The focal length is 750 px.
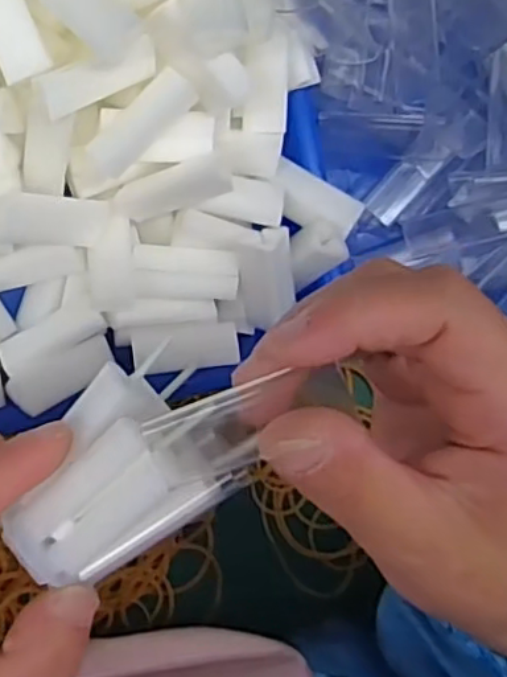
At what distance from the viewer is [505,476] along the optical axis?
0.20m

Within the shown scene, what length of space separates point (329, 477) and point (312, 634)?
0.668ft

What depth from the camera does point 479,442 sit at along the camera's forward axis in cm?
20.3

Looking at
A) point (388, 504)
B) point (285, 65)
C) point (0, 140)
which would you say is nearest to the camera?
point (388, 504)

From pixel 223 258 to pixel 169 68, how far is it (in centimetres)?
8.4

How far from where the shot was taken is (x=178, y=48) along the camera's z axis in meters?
0.26

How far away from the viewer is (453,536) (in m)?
0.21

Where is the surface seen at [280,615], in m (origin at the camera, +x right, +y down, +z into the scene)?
(0.009, 0.123, 0.363)

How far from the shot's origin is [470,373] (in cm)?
18.8

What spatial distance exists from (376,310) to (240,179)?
153mm

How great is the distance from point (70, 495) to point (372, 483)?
80mm

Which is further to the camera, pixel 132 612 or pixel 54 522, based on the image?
pixel 132 612

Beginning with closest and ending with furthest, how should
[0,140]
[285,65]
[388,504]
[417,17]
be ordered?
[388,504]
[0,140]
[285,65]
[417,17]

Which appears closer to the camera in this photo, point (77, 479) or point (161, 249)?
point (77, 479)

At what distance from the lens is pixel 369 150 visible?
14.58 inches

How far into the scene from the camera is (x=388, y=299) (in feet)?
0.59

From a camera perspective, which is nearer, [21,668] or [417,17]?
[21,668]

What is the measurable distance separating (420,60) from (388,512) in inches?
9.02

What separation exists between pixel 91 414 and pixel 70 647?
62mm

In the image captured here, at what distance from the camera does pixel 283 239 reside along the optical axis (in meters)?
0.31

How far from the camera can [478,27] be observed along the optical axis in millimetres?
328

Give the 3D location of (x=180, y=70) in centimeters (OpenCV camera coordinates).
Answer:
(-2.7, -9.9, 26.9)

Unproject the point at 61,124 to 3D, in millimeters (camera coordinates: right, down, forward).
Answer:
(-72, -81, 269)
